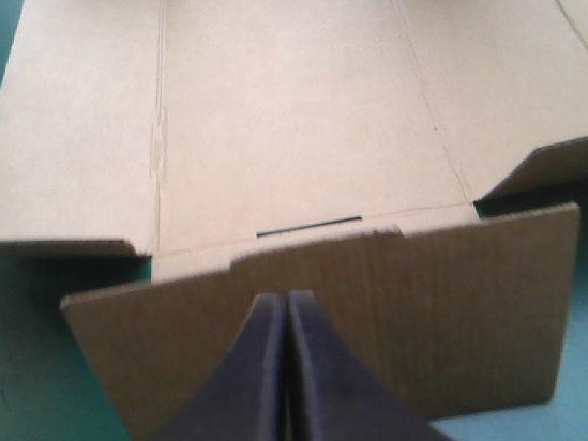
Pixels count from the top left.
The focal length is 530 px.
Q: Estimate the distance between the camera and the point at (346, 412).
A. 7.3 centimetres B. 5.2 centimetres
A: A. 7.3 centimetres
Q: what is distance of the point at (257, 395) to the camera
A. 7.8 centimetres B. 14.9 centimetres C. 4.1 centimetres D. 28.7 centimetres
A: A. 7.8 centimetres
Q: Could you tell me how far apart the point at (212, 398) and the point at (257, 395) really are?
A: 0.6 centimetres
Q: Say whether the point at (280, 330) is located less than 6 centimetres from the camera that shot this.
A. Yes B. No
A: B. No
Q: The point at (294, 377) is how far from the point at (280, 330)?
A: 0.8 centimetres
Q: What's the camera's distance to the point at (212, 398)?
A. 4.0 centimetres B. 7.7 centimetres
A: B. 7.7 centimetres
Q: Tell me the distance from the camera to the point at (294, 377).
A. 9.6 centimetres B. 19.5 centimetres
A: A. 9.6 centimetres
